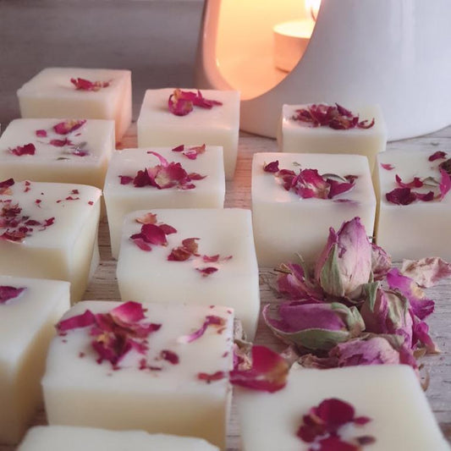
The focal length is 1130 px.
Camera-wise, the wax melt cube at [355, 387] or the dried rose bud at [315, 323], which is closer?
The wax melt cube.
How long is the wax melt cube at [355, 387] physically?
0.031m.
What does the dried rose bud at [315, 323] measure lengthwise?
0.019m.
